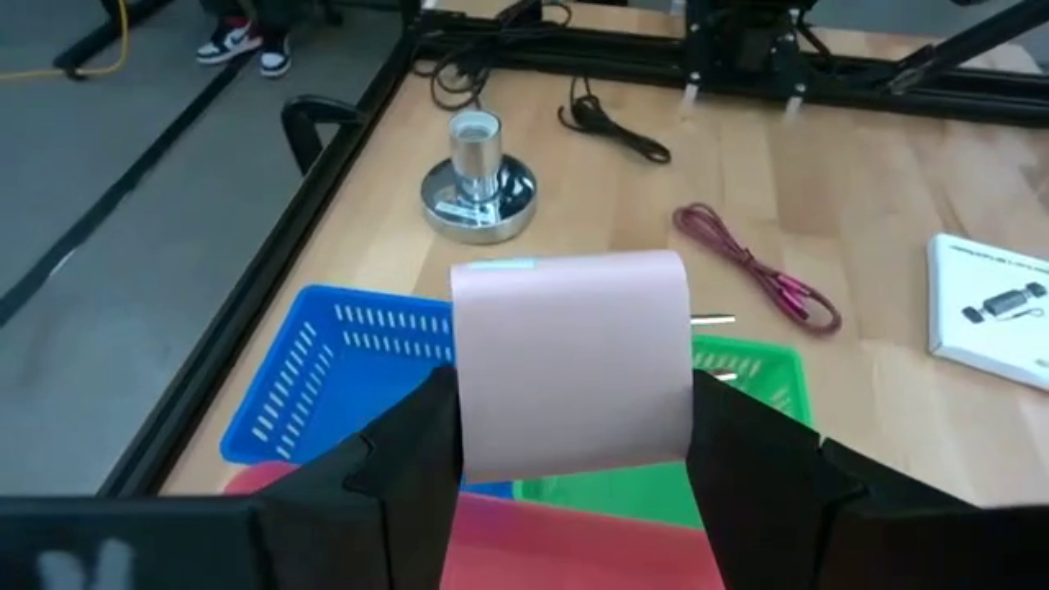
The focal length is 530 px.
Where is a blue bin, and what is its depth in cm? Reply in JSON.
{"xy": [363, 343], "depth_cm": 35.6}
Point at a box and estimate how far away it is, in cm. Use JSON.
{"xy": [989, 281], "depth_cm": 39.6}
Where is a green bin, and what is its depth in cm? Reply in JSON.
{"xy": [640, 492], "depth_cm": 30.8}
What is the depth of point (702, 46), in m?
0.57
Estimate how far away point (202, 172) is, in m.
1.85
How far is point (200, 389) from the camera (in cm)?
32.7
